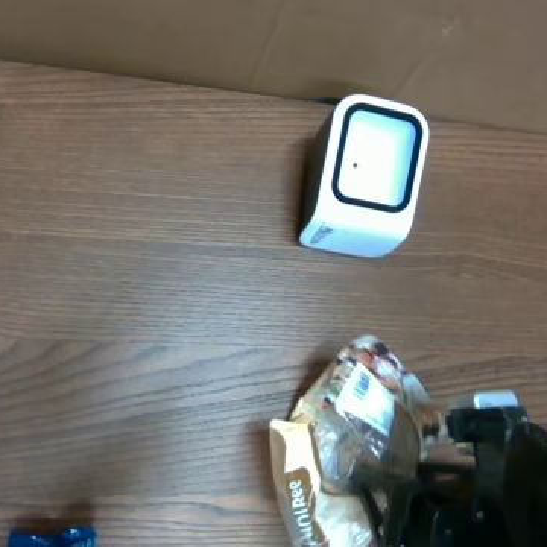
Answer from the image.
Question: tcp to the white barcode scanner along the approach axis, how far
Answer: About 35.4 centimetres.

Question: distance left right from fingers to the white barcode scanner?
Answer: Right by 11.4 centimetres.

